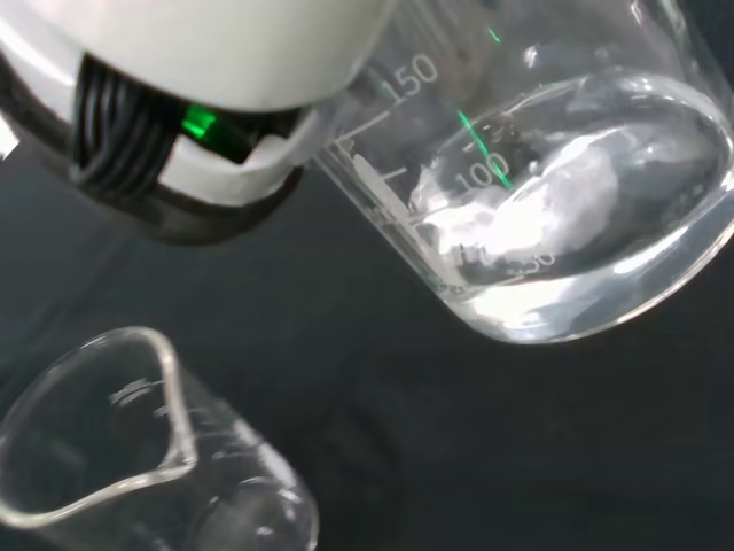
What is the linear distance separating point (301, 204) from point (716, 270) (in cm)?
23.8

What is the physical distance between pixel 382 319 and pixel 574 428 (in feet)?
0.358

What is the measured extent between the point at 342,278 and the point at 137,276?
0.158 metres

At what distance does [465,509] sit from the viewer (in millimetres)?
257

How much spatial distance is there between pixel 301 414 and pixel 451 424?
0.073m

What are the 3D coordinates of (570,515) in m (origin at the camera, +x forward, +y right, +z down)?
(0.240, 0.068, 0.081)

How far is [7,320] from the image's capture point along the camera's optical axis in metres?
0.480

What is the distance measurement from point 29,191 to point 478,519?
0.513 metres

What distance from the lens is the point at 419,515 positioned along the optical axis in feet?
0.862

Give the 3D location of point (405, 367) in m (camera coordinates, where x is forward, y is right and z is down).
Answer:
(0.311, 0.016, 0.041)

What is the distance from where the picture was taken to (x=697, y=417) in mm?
244

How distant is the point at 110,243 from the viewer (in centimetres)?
49.2

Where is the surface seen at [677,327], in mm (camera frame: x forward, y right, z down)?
(270, 117, 20)

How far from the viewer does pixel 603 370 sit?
0.271m

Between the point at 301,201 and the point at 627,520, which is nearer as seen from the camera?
the point at 627,520

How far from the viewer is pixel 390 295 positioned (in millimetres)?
346

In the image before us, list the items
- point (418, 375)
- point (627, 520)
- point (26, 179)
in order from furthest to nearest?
point (26, 179), point (418, 375), point (627, 520)

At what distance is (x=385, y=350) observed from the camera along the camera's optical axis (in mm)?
323

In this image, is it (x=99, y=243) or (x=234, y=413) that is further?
(x=99, y=243)

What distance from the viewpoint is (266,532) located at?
281 millimetres

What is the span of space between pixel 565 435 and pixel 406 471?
2.48 inches

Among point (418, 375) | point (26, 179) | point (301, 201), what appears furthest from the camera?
point (26, 179)

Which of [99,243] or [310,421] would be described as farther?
[99,243]
